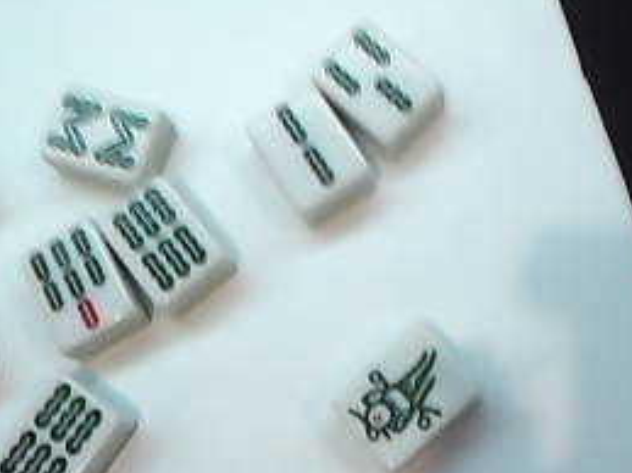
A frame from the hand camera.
Question: Please tell me the depth of the point at (435, 281) as seen from the camera.
Answer: 42.4 centimeters

Question: Checking: how far is the point at (523, 208) from my camera right now?
Answer: 42.6 centimeters

Question: How much is the distance from the point at (140, 462) to the point at (252, 179)?
Answer: 11.6 centimeters

Question: How far does the point at (379, 193) sit from the point at (167, 462)?
Answer: 12.9 centimeters

Question: I'm wondering how far the point at (540, 449) is from the point at (523, 208).
Answer: 8.8 centimeters

Question: Distance of the point at (252, 179) from camera < 90 centimeters?
Answer: Yep

